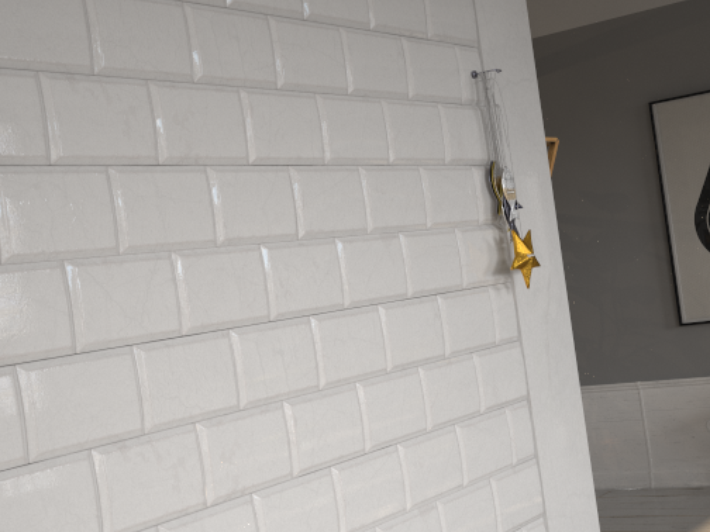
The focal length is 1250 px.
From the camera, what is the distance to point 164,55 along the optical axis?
177 cm

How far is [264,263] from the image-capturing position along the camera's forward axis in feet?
6.24

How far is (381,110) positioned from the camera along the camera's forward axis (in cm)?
220

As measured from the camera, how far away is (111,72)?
1.70 metres

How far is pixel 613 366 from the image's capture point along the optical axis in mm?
7001

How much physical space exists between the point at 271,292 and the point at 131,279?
0.94 ft

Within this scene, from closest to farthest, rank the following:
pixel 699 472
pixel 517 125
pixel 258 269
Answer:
pixel 258 269
pixel 517 125
pixel 699 472

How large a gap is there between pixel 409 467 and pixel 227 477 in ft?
1.50

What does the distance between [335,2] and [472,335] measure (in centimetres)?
68

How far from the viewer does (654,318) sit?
684 centimetres

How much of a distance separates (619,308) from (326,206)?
517cm

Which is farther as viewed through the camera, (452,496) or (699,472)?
(699,472)

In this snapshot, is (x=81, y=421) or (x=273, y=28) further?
(x=273, y=28)

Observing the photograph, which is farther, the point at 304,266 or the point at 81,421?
the point at 304,266

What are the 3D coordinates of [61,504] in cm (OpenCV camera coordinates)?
(-36, 29, 153)

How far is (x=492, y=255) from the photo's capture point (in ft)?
8.05

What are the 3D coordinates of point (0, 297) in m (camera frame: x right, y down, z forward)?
(-0.42, 0.04, 1.50)

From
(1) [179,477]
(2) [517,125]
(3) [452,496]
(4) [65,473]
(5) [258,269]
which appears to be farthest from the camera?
(2) [517,125]

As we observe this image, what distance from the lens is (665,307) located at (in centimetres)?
680

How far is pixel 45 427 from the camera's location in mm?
1527

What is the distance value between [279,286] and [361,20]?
21.6 inches

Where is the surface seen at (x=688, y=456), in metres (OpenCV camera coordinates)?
(1.84, 1.05, 6.78)

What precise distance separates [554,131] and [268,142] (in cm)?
537
